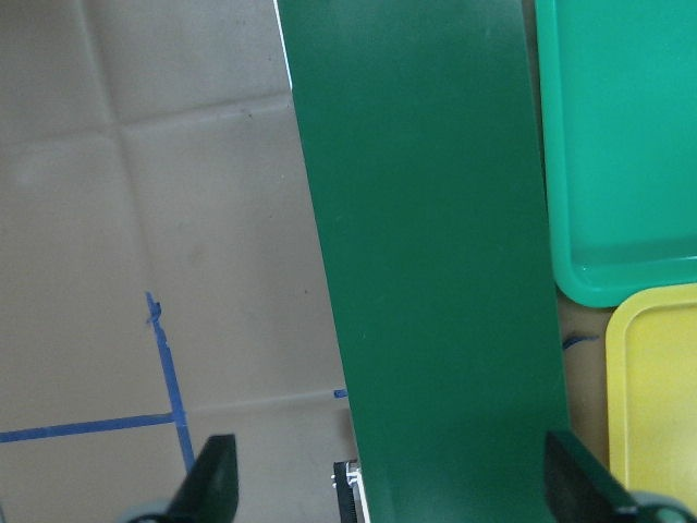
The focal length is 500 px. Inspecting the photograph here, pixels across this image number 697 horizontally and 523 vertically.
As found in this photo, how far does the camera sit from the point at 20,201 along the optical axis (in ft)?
1.365

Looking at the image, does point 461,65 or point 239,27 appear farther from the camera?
point 239,27

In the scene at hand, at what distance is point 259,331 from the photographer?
0.422 metres

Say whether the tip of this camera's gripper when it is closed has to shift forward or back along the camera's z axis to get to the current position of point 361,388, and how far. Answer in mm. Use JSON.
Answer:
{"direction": "forward", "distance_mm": 190}

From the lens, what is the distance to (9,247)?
0.423 m

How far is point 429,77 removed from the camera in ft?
1.029

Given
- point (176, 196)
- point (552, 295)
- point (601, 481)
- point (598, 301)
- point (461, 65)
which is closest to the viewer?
point (601, 481)

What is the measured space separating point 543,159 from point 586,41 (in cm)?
9.3

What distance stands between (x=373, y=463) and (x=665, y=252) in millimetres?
277

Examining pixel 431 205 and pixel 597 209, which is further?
pixel 597 209

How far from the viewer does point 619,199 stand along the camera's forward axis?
1.270 ft

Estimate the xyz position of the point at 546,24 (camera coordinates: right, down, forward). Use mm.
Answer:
(132, -161, 347)

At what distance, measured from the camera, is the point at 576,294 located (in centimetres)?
37.4

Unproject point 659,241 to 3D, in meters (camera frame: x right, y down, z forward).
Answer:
(0.237, -0.013, 0.390)

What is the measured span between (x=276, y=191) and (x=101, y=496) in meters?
0.323

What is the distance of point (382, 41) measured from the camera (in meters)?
0.311

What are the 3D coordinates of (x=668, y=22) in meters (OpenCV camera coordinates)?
(0.228, -0.172, 0.364)

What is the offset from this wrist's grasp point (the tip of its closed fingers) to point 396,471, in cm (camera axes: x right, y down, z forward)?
(1.9, 9.2, 19.9)

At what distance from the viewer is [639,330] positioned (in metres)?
0.403

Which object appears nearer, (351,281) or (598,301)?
(351,281)

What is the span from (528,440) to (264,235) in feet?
0.820

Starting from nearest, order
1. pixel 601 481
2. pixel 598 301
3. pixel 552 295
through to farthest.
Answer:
pixel 601 481 < pixel 552 295 < pixel 598 301

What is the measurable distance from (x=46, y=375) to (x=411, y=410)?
1.058 ft

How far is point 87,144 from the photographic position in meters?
0.405

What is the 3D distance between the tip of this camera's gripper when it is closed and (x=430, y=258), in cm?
18.8

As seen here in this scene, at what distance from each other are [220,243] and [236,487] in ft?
0.937

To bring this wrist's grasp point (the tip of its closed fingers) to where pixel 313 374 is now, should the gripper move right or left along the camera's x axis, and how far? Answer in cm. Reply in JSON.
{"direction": "left", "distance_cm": 4.6}
